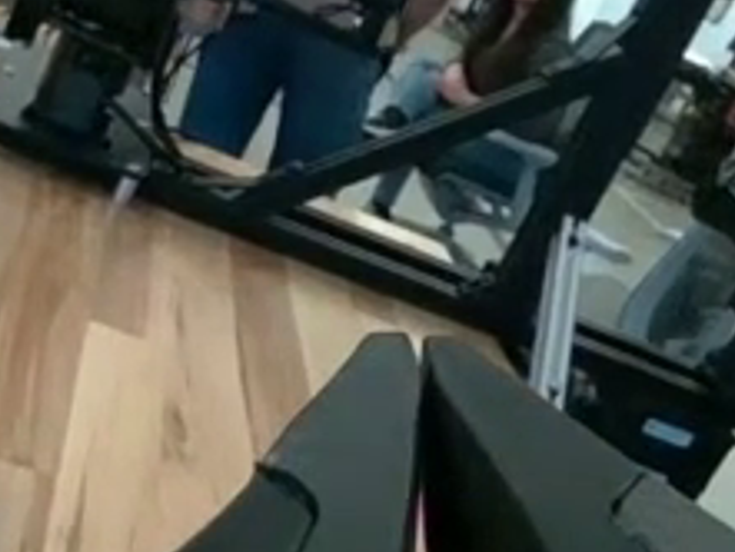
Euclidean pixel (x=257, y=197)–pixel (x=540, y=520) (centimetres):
71.7
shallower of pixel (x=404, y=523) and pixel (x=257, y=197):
pixel (x=404, y=523)
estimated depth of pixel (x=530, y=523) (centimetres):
7.0
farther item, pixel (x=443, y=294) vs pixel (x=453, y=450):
pixel (x=443, y=294)
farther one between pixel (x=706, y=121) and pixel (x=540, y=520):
pixel (x=706, y=121)
